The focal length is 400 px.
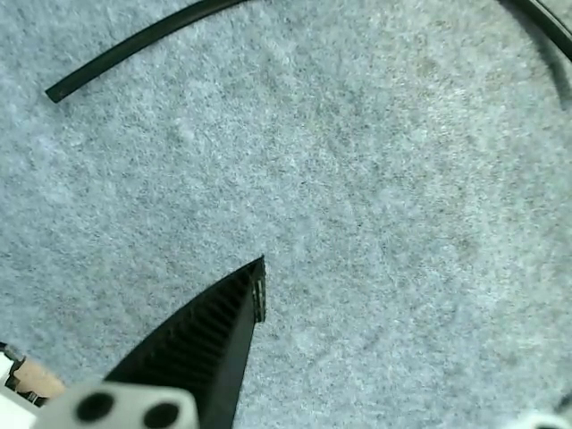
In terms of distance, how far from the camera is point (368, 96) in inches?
5.83

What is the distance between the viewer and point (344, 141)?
0.156 meters

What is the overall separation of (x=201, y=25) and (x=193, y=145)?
4.4 centimetres

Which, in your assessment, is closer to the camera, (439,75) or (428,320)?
(439,75)

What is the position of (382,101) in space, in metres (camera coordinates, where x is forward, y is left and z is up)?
(0.149, -0.036, 0.041)

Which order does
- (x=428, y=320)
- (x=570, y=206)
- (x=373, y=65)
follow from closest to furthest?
(x=373, y=65)
(x=570, y=206)
(x=428, y=320)

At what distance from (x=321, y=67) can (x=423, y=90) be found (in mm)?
38

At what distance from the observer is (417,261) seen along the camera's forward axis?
0.592 feet

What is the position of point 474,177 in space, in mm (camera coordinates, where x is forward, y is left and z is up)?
(161, -75, 15)

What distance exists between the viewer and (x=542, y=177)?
159mm

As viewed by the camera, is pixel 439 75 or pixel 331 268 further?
pixel 331 268

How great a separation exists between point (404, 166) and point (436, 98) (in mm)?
28

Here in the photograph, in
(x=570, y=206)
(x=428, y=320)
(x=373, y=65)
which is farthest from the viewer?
(x=428, y=320)

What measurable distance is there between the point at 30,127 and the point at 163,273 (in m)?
0.082

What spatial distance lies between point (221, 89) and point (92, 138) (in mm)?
57

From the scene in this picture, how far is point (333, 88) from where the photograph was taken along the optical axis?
0.147m

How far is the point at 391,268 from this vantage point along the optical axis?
0.183 meters

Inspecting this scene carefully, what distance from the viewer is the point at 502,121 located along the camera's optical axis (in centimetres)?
15.0

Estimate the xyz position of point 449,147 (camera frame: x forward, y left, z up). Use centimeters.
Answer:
(15.5, -6.3, 2.6)

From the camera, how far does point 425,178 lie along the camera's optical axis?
16.2 cm

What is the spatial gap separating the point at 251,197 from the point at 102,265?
0.083 metres

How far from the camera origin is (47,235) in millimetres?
186

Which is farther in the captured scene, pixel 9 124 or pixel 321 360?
pixel 321 360
